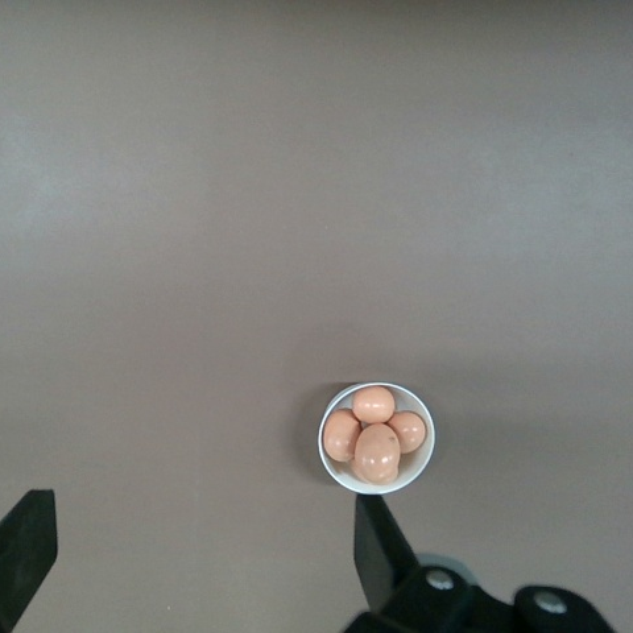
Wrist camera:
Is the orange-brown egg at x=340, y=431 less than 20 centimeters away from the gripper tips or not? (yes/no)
no
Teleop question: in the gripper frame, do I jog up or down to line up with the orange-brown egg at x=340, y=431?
down
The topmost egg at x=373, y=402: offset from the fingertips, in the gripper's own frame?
right: 14.5 centimeters / down: 6.5 centimeters / forward: 34.0 centimeters
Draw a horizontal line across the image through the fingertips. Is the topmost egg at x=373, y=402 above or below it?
above
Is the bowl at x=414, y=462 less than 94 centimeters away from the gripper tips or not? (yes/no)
yes
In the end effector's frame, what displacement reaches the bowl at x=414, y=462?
right: 19.2 centimeters / down: 13.1 centimeters / forward: 34.9 centimeters
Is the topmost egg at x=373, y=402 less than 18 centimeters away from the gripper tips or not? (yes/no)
no
